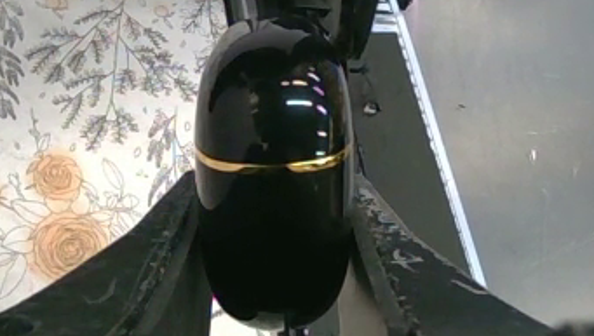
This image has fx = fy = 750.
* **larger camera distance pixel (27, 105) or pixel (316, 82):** Pixel (27, 105).
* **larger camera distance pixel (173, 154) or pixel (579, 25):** Pixel (579, 25).
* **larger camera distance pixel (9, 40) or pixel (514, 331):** Pixel (9, 40).
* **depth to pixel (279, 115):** 3.9 inches.
